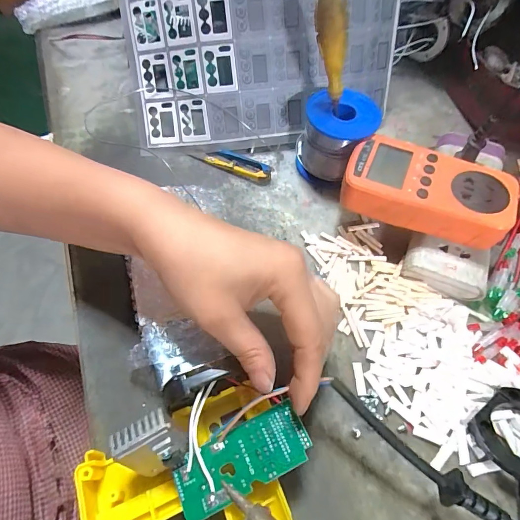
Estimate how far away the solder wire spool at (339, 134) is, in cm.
33.6
